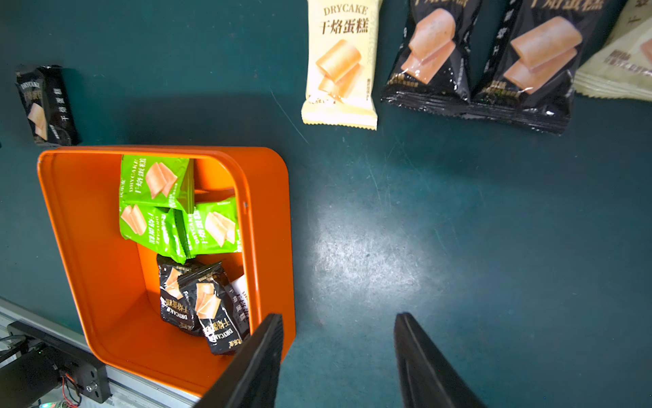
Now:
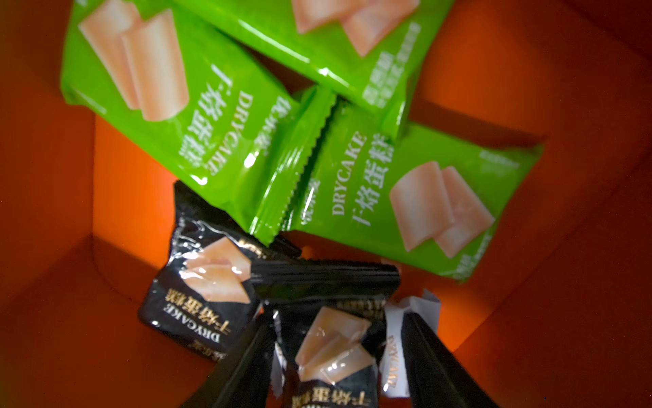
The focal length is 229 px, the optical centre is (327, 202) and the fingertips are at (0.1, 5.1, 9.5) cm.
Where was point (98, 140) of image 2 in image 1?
[138, 249]
